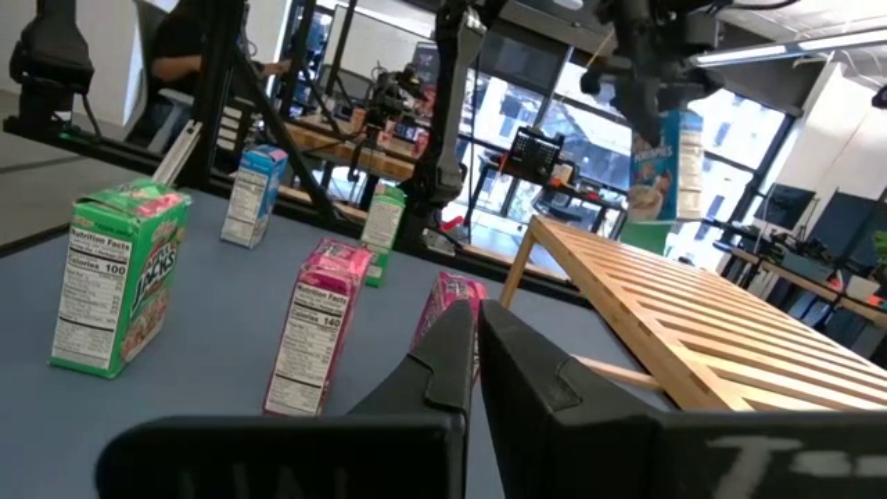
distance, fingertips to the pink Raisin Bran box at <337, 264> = 21 centimeters
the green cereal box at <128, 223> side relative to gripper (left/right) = left
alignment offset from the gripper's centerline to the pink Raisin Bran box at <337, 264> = 8 centimeters left and 6 centimeters down
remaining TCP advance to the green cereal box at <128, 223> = 16 centimeters
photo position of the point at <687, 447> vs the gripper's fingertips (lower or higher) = lower
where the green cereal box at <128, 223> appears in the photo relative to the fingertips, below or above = above
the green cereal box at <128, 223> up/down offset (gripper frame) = 2 centimeters down
